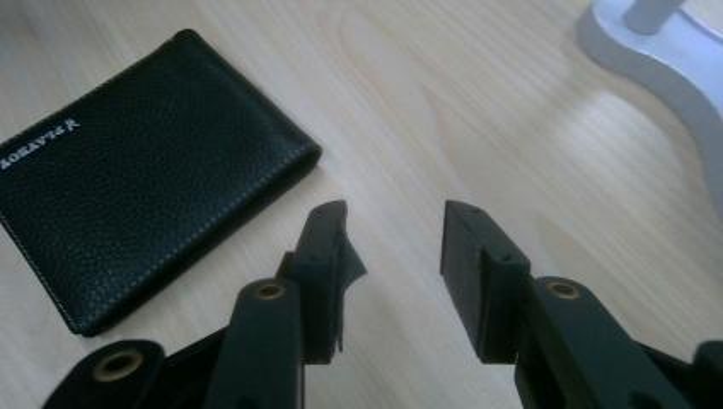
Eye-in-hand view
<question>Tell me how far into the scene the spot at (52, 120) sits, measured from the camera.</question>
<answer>6.3 in.</answer>
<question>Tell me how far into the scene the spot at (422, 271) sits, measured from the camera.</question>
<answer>6.1 in.</answer>
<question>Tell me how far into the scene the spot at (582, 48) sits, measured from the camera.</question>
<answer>8.3 in.</answer>
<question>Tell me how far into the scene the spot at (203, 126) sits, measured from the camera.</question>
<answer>6.4 in.</answer>
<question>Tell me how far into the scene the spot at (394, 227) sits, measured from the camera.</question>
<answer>6.4 in.</answer>
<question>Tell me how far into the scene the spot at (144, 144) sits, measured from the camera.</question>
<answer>6.2 in.</answer>
